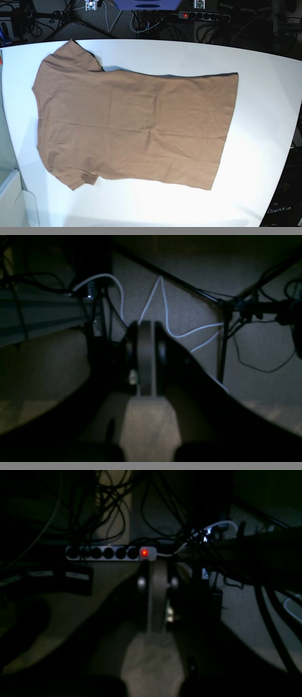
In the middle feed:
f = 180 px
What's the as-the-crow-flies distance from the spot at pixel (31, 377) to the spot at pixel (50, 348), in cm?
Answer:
13.9 centimetres
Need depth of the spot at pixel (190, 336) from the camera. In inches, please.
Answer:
27.0 inches
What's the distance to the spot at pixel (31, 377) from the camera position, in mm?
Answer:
671 millimetres
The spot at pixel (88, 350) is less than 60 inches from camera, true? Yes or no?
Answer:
yes
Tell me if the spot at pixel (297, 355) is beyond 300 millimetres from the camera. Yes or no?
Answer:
yes
